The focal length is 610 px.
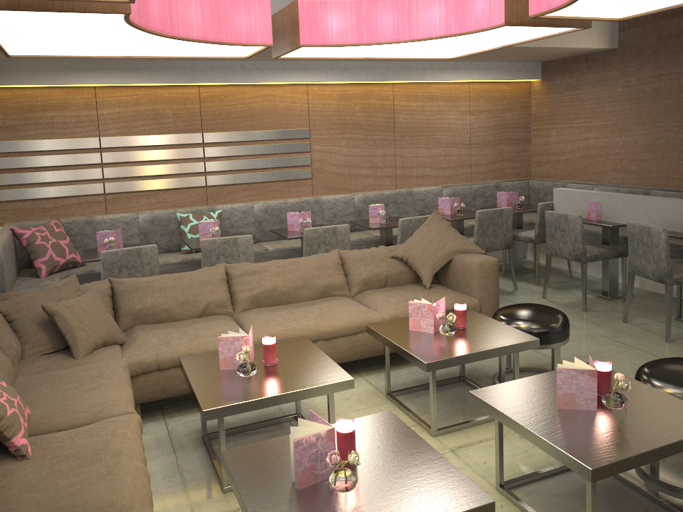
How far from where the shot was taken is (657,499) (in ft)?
8.00

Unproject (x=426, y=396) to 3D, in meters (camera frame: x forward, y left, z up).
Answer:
(3.48, -0.47, -0.78)

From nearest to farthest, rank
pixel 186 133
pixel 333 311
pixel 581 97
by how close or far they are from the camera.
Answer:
pixel 333 311 → pixel 186 133 → pixel 581 97

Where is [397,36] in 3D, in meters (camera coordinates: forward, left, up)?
(2.86, -0.27, 1.05)

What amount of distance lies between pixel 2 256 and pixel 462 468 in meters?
3.27

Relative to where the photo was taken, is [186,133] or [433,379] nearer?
[433,379]

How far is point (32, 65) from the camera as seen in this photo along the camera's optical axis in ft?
16.1

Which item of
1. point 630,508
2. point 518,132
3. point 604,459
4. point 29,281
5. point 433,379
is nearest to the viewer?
point 604,459

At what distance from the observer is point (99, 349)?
10.8 feet

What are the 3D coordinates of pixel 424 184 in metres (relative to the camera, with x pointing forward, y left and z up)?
(6.71, -0.92, 0.80)

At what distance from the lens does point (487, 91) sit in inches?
269

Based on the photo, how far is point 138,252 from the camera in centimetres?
423

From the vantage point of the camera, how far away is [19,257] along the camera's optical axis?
5037 millimetres

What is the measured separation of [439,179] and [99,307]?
4.32 m

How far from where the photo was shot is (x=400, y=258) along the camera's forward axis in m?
4.23

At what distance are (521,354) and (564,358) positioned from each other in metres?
0.26

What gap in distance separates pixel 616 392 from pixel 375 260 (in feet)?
6.92

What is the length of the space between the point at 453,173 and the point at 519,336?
13.0ft

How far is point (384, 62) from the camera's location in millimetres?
6081

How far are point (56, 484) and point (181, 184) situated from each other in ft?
13.0

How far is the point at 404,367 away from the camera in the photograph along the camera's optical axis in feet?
12.8

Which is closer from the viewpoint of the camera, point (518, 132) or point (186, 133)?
point (186, 133)

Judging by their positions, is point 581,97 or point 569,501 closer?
point 569,501
